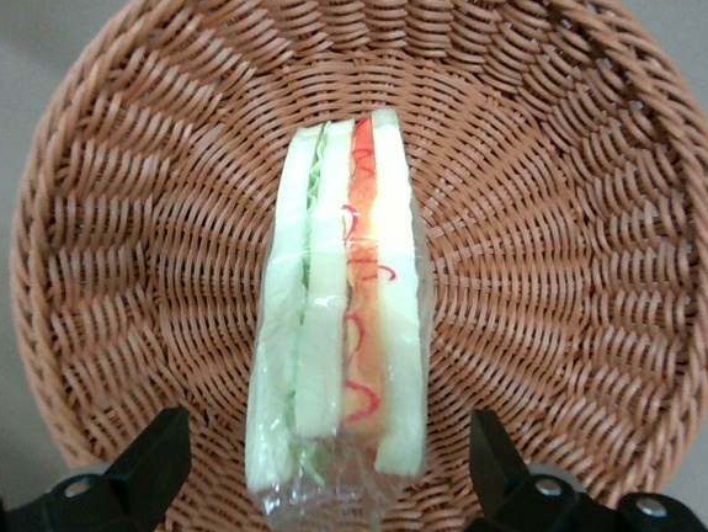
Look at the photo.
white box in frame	nope
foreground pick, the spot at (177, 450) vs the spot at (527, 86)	the spot at (177, 450)
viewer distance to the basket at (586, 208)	22.3 centimeters
